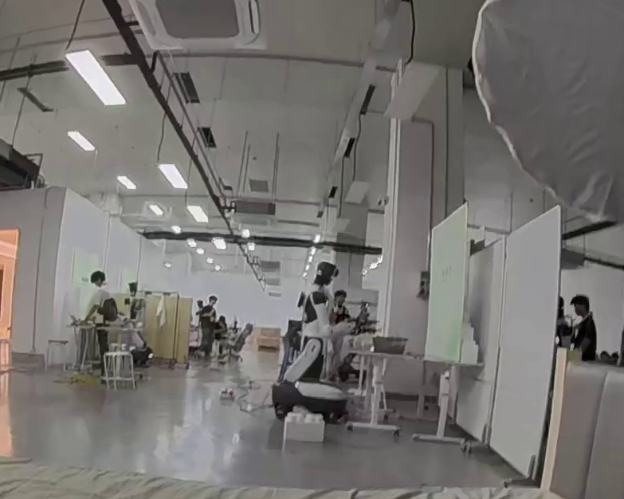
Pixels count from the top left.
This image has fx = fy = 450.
Less than 10 feet between the lens and the spot at <387, 244>?
A: No B: Yes

A

How far is the spot at <104, 229> from me, looking through this camera?
A: 17.1 feet B: 11.7 feet C: 24.9 feet D: 36.3 feet

C

How long would a straight line from the spot at <326, 454> to the spot at <528, 245> be?
A: 3.8 feet B: 6.9 feet C: 2.1 feet D: 12.5 feet

B

